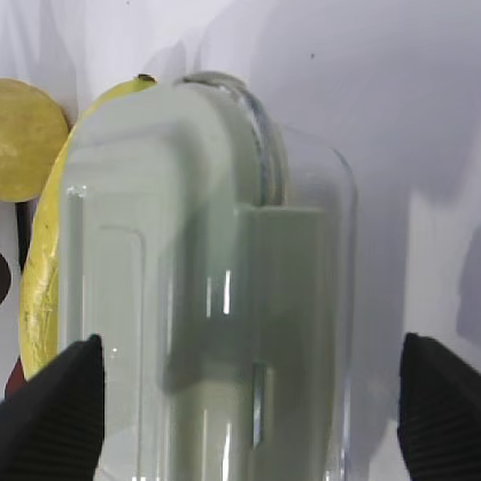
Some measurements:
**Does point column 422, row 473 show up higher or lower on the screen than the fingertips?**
lower

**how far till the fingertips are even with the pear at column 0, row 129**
about 8.1 inches

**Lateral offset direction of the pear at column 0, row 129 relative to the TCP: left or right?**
left

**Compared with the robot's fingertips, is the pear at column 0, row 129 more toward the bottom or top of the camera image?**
top

